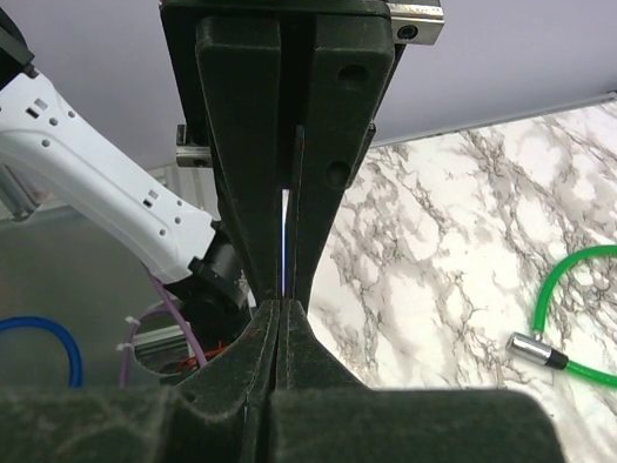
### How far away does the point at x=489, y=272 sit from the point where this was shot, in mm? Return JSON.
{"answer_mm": 571}

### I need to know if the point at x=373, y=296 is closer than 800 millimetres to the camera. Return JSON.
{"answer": true}

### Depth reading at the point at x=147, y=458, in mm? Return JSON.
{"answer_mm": 33}

